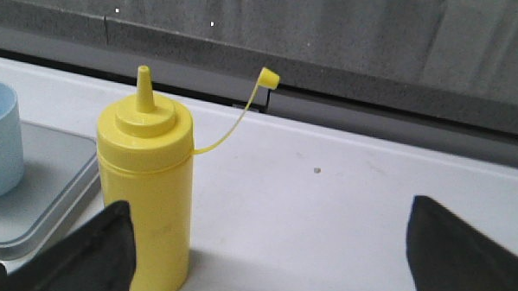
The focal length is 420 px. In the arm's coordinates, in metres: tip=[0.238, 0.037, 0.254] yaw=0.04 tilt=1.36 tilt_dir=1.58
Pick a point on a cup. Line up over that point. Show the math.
Cup: at (9, 162)
Spot straight below the gripper: below the picture
Offset right in the picture ≈ -0.204 m
Offset up in the picture ≈ 0.196 m
Picture right, in the arm's axes = (cos(yaw), sin(yaw)) = (cos(0.04), sin(0.04)) = (0.999, 0.040)
Picture up, in the arm's axes = (-sin(yaw), cos(yaw)) = (-0.040, 0.999)
Move = offset right · picture right + offset up · picture up = -0.204 · (0.999, 0.040) + 0.196 · (-0.040, 0.999) = (-0.212, 0.188) m
Goal = tip + move = (0.238, 0.037) + (-0.212, 0.188) = (0.026, 0.225) m
Distance to move = √((-0.212)² + 0.188²) = 0.283 m
Lined up already (within 0.02 m)? 0.283 ≥ 0.02, so no
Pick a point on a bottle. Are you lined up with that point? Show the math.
Bottle: at (146, 150)
Spot straight below the gripper: below the picture
Offset right in the picture ≈ -0.072 m
Offset up in the picture ≈ 0.127 m
Picture right, in the arm's axes = (cos(yaw), sin(yaw)) = (cos(0.04), sin(0.04)) = (0.999, 0.040)
Picture up, in the arm's axes = (-sin(yaw), cos(yaw)) = (-0.040, 0.999)
Move = offset right · picture right + offset up · picture up = -0.072 · (0.999, 0.040) + 0.127 · (-0.040, 0.999) = (-0.077, 0.124) m
Goal = tip + move = (0.238, 0.037) + (-0.077, 0.124) = (0.161, 0.161) m
Distance to move = √((-0.077)² + 0.124²) = 0.146 m
Lined up (within 0.02 m)? 0.146 ≥ 0.02, so no
